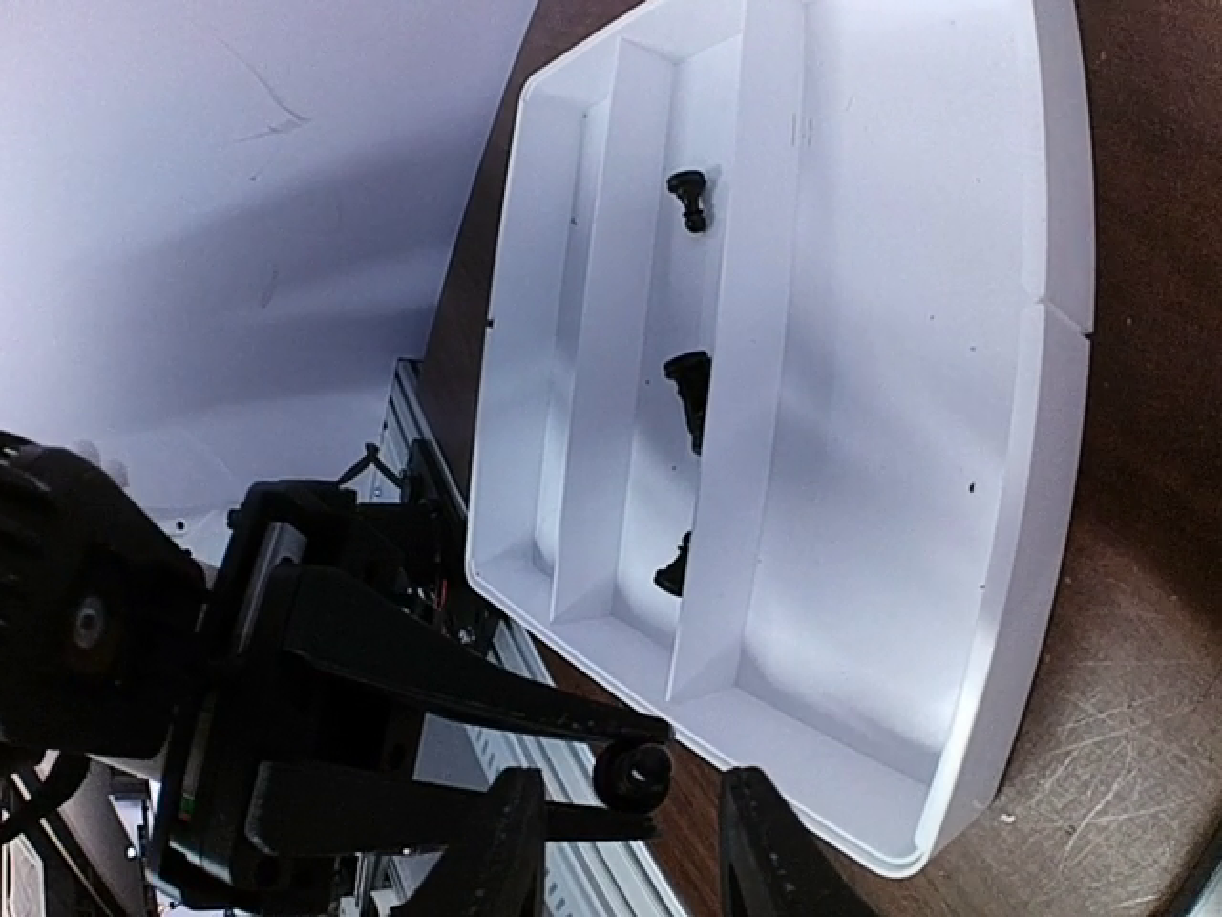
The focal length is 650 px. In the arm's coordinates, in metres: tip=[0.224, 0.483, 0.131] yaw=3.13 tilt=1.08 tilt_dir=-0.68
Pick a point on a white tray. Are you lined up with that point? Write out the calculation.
White tray: at (884, 291)
Spot straight below the gripper: (961, 685)
Error right in the image ≈ -0.014 m
Error up in the image ≈ 0.114 m
Image right, in the arm's axes = (cos(yaw), sin(yaw)) = (cos(3.13), sin(3.13)) = (-1.000, 0.012)
Image up, in the arm's axes = (-sin(yaw), cos(yaw)) = (-0.012, -1.000)
Move = error right × image right + error up × image up = -0.014 × (-1.000, 0.012) + 0.114 × (-0.012, -1.000) = (0.013, -0.114) m
Target = tip + move = (0.224, 0.483) + (0.013, -0.114) = (0.237, 0.369) m
Distance to move = √(0.013² + (-0.114)²) = 0.115 m
Lined up (within 0.02 m)? 0.115 ≥ 0.02, so no
